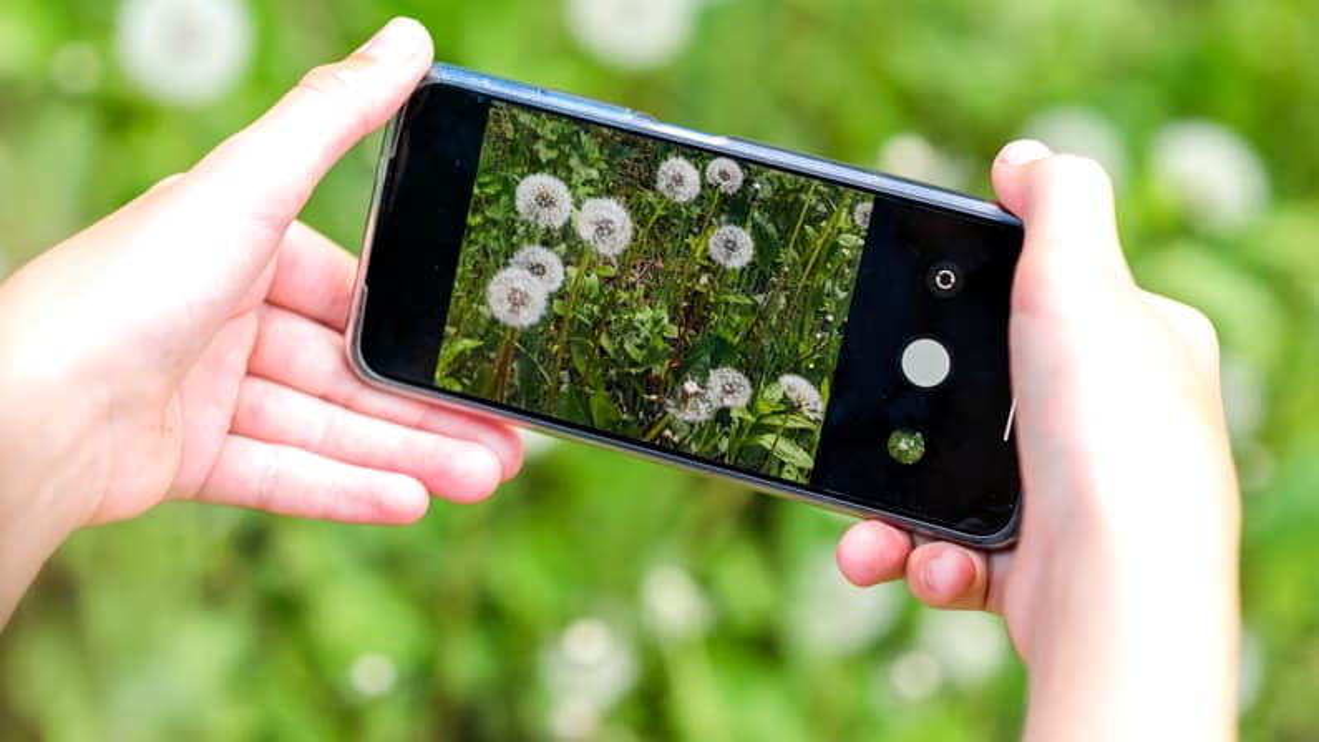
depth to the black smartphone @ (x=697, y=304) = 45 cm
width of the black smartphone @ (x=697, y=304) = 7 cm
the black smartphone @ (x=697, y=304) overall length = 15 cm
